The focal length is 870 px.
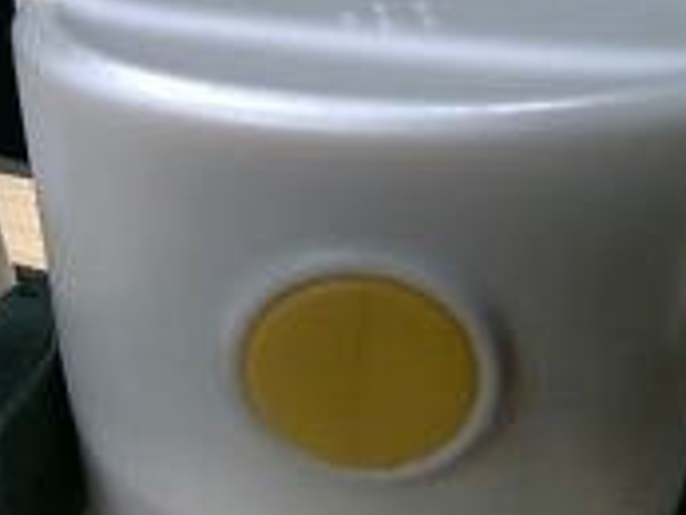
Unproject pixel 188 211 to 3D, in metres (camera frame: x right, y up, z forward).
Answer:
(-0.008, 0.002, 0.046)

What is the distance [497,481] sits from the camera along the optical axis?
5.3cm

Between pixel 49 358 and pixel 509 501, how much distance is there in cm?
4.2

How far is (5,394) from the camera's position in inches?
2.66

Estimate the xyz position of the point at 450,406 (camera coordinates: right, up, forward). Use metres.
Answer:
(0.006, -0.008, 0.049)

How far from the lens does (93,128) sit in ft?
0.154

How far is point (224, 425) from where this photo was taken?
0.051 m

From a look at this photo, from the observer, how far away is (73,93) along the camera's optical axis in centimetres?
4.7

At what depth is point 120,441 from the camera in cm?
5.9

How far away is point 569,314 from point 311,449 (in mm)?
16

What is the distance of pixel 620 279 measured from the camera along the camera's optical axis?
1.92 inches

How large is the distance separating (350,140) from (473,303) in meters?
0.011

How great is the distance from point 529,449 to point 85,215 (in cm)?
3.0

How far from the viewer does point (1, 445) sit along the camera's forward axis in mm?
64

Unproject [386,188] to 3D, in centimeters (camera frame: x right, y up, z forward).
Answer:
(0.2, 0.3, 4.3)

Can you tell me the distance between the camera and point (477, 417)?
5.0 cm
